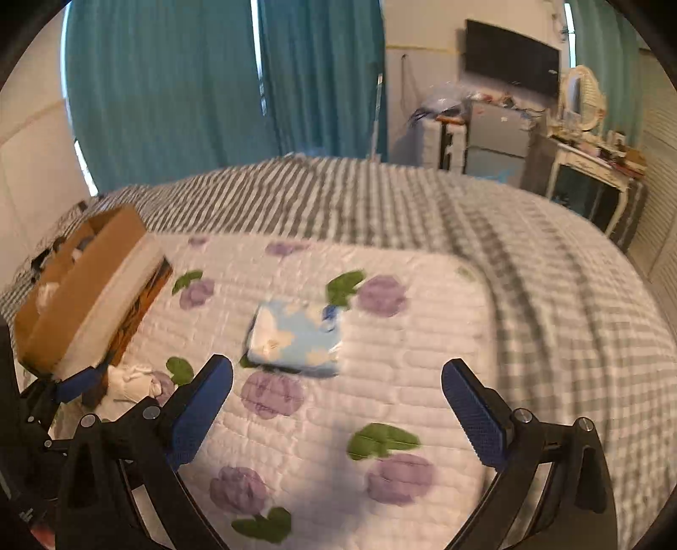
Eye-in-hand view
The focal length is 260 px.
Based on this photo, what's the distance between the spot at pixel [245, 86] and the spot at pixel [427, 300] (cm)? Roughly is fine.
195 centimetres
From where this photo was taken, how far away is the grey checked bedspread seen at [422, 202] (cm)? Roughly is fine. If it isn't there, say 'null'.
36 centimetres
Of the two, the spot at pixel [348, 464] and the blue packet, which one is farther back? If it isn't there, say 'null'.
the blue packet
Looking at this photo, what's the depth of the spot at pixel [225, 121] (cm)? Roughly is fine.
130 centimetres
